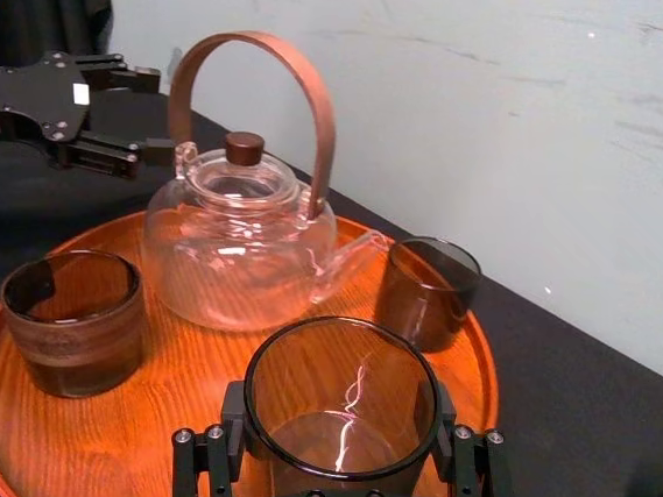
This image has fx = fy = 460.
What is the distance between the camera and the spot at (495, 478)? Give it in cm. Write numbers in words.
Fourteen centimetres.
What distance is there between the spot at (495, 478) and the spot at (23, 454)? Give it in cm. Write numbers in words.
Twenty-two centimetres.
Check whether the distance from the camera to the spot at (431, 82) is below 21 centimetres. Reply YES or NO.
NO.
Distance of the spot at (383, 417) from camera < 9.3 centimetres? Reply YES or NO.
NO.
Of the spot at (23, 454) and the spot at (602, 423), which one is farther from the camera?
The spot at (602, 423).
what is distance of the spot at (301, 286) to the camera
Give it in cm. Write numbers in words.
Thirty-one centimetres.
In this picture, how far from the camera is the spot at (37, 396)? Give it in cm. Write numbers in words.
Twenty-five centimetres.
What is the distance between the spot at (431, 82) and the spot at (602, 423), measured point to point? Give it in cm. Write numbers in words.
Thirty-two centimetres.
